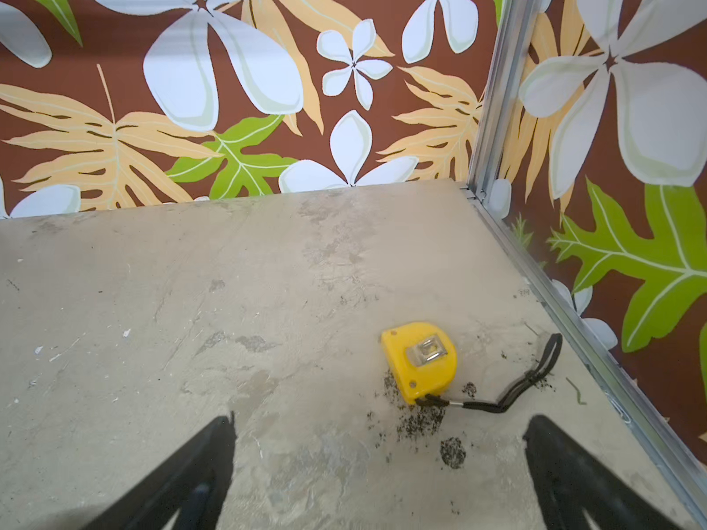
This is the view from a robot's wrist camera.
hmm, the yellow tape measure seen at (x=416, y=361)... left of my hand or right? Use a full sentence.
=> In the photo, the yellow tape measure seen at (x=416, y=361) is found to the right of the gripper.
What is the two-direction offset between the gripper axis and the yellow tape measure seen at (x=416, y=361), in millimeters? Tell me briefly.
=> Go 29 millimeters right and 82 millimeters down.
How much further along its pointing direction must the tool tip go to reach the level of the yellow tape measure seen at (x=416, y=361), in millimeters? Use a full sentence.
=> Projected onto the approach axis, the distance from the fingertips to the yellow tape measure seen at (x=416, y=361) comes to 118 millimeters.
